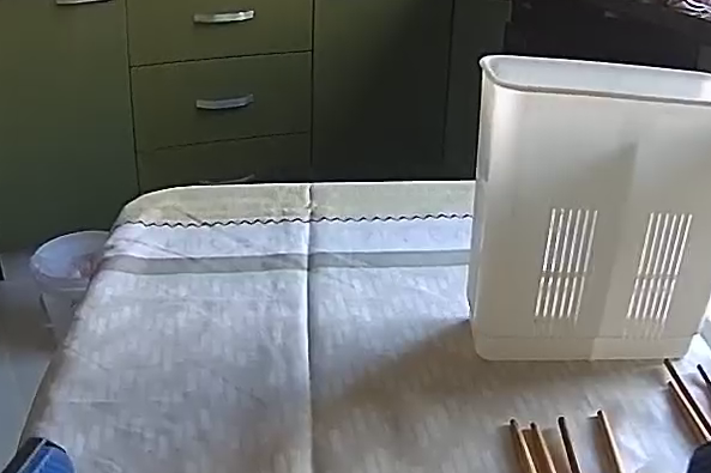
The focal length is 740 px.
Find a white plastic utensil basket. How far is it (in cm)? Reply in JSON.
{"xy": [607, 169], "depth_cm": 35.0}
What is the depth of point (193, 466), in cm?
32.6
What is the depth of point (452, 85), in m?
2.038
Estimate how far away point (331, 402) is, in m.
0.373
